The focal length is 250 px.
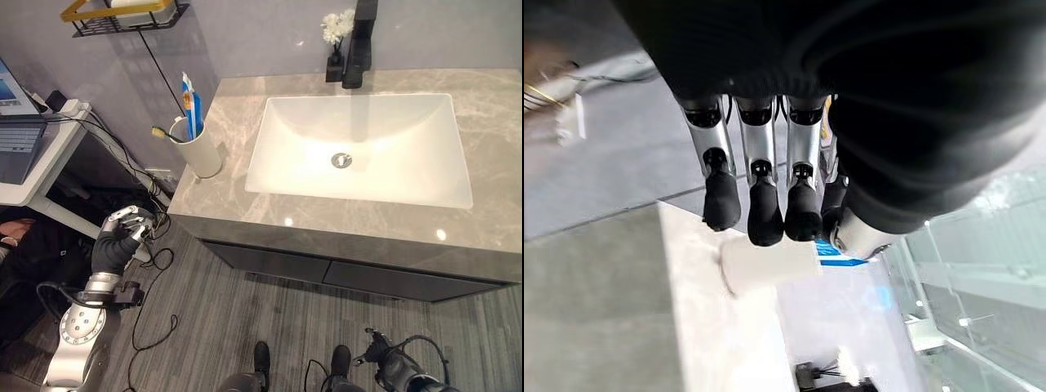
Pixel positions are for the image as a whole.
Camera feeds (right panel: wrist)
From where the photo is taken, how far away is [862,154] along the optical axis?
70 millimetres

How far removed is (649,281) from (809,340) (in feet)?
1.730

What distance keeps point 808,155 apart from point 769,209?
36mm

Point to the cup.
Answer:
(768, 265)

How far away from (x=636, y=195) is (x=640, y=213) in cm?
55.1

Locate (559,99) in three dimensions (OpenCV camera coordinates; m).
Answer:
(-0.688, -0.337, 0.763)

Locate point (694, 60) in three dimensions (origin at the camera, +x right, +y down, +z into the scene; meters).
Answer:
(-0.024, -0.038, 0.064)

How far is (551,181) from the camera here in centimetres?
71.8

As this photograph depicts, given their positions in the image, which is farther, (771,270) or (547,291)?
(771,270)

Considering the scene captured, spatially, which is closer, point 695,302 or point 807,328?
point 695,302

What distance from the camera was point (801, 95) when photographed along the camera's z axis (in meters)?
0.074

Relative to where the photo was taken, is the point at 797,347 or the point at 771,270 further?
the point at 797,347

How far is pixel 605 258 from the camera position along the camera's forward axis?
8.91 inches

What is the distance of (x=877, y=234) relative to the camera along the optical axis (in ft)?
0.327

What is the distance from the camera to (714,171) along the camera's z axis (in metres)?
0.131

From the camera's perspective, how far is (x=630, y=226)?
231 millimetres

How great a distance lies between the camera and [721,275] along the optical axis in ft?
1.053

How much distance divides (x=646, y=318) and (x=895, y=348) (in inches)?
24.76
